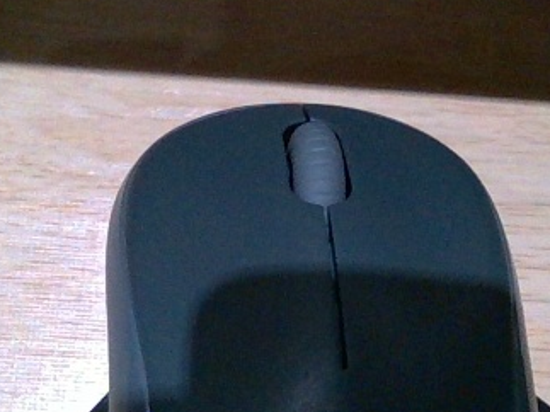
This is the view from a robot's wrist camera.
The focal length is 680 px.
**Which is at less depth: the spot at x=358, y=104 or the spot at x=339, y=356?**
The spot at x=339, y=356

**Which is at less depth: the spot at x=205, y=104 or the spot at x=188, y=383?**
The spot at x=188, y=383

**Which is at less depth: the spot at x=198, y=366 or the spot at x=5, y=407?**
The spot at x=198, y=366

